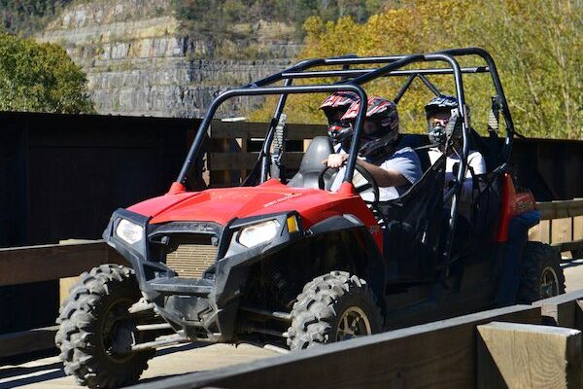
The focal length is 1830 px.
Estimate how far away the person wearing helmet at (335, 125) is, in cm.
1097.4
